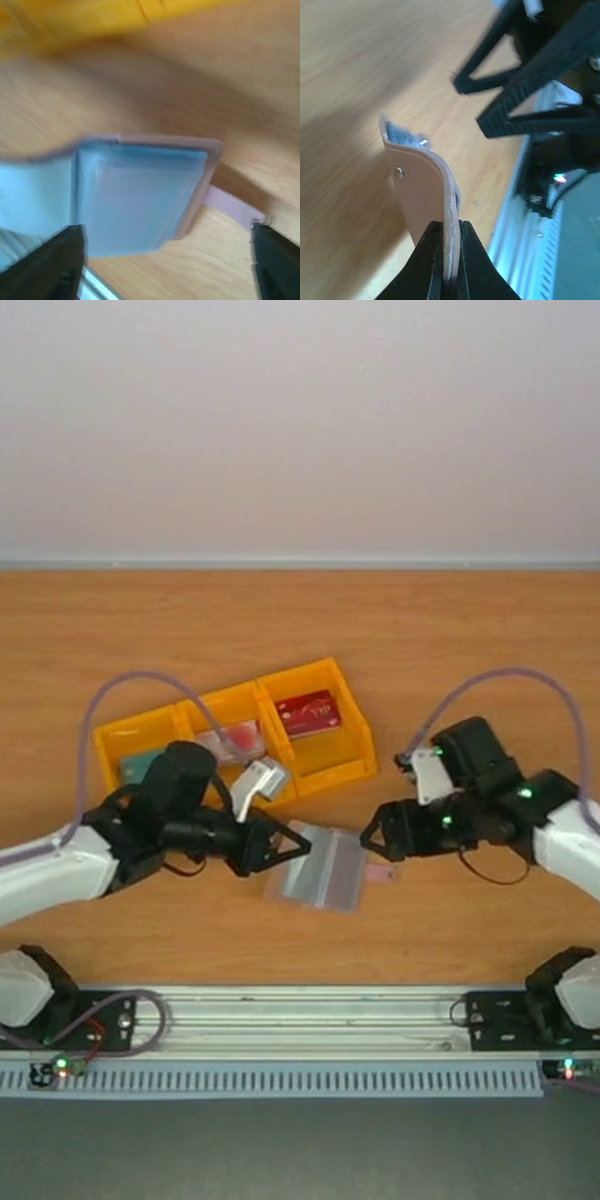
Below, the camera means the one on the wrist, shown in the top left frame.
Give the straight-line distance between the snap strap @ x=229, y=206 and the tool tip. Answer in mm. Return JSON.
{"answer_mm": 102}
